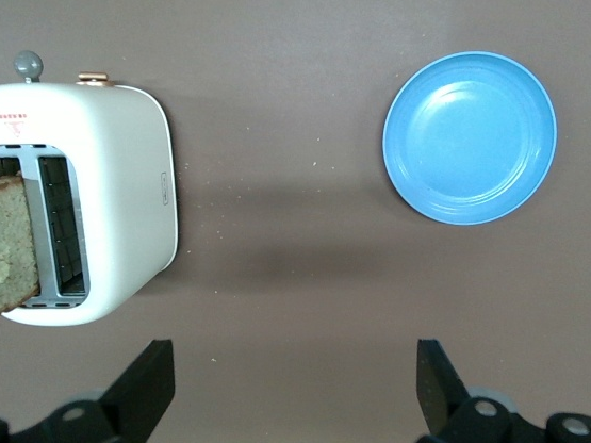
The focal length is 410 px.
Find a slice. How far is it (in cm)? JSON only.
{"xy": [7, 245], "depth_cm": 34.1}
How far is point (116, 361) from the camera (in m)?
0.57
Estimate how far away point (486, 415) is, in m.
0.10
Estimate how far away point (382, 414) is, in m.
0.57
